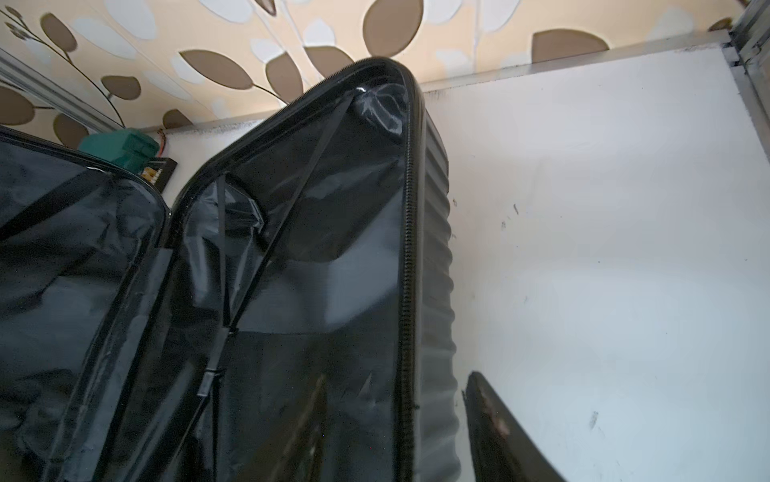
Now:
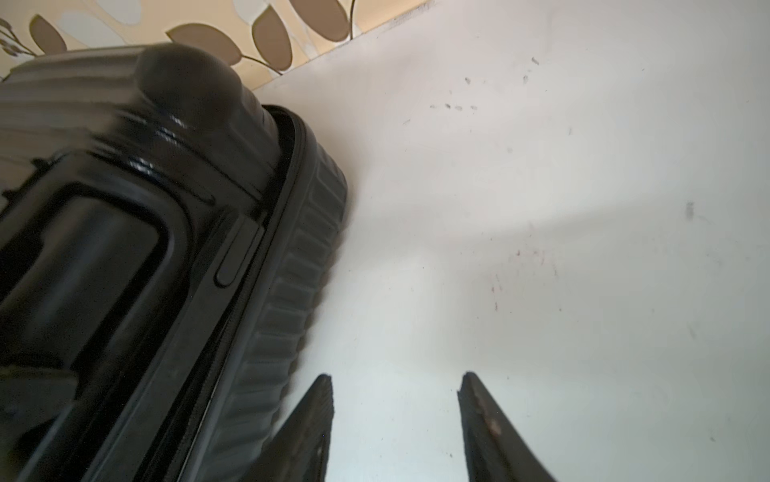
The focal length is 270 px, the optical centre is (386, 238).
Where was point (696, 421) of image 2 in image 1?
out of view
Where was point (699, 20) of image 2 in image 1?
[658, 227]
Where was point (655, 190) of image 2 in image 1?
[572, 387]
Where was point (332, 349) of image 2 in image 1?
hidden
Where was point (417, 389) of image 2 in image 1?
out of view
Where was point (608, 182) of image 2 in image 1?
[540, 365]
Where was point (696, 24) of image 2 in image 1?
[654, 231]
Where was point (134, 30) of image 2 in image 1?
[148, 45]
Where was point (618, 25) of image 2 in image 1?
[594, 200]
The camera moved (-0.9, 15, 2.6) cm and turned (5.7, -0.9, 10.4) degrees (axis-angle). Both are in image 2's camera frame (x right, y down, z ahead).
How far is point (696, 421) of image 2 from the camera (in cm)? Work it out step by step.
Match in image 1: out of view, so can't triangulate
Depth ≈ 15.3 cm
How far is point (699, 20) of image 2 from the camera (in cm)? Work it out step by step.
Match in image 1: (658, 227)
Lens distortion: small, but non-square pixels can throw off triangulation
Depth ≈ 24.0 cm
